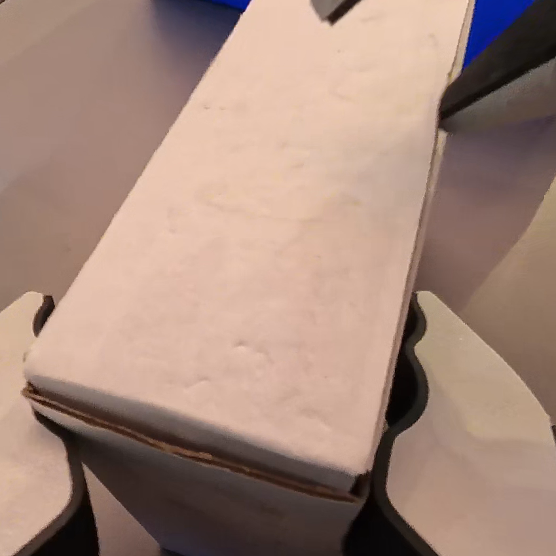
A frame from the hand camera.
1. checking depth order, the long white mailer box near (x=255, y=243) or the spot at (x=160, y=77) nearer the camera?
The long white mailer box near (x=255, y=243)
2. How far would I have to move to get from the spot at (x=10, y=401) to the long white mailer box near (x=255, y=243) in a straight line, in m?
Around 0.05 m
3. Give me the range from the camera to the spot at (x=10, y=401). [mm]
Around 83 mm
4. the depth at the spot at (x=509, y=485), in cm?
Around 8 cm
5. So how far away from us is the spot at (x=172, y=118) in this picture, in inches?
Around 11 in
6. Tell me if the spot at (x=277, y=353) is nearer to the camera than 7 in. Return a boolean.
True
